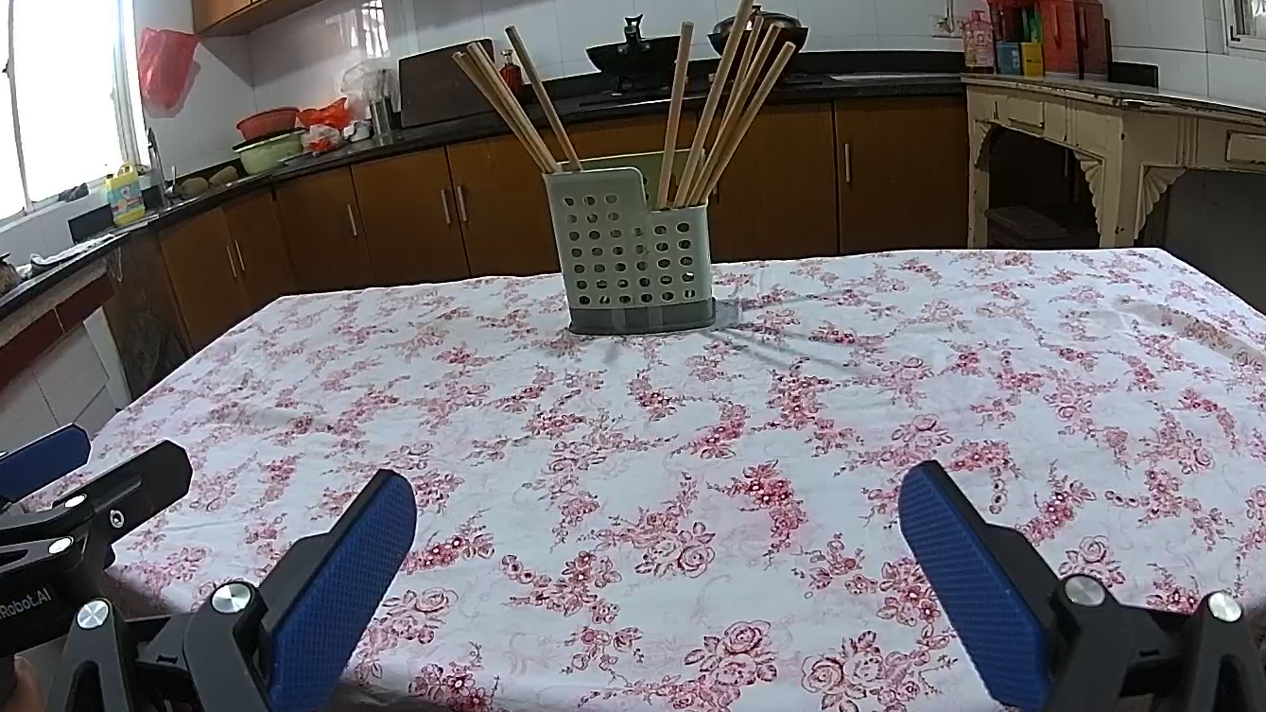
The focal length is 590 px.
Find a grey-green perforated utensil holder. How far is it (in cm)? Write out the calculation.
Position in the image: (636, 267)
Opposite edges: (559, 253), (707, 236)
Apparent size = sqrt((707 - 559)**2 + (253 - 236)**2) = 149 px
Actual size ~ 12.3 cm
Distance = focal length * actual size / apparent size = 590 * 12.3 / 149 = 48.7 cm
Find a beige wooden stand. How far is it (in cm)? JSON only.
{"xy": [1135, 143], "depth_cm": 69.1}
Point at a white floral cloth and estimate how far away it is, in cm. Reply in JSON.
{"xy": [657, 596], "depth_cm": 23.8}
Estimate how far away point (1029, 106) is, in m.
1.015
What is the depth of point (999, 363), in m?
0.374
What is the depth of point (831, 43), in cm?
190.1
